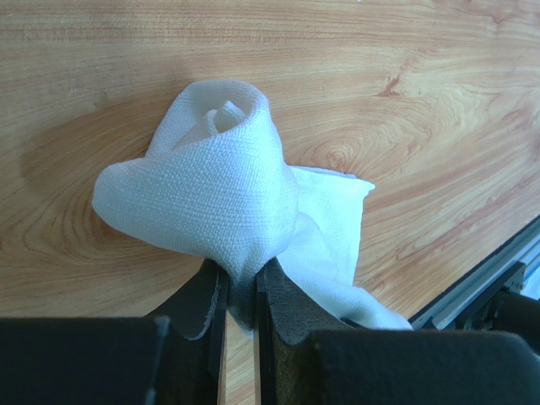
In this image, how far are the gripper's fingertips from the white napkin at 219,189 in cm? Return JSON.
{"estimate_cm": 5}

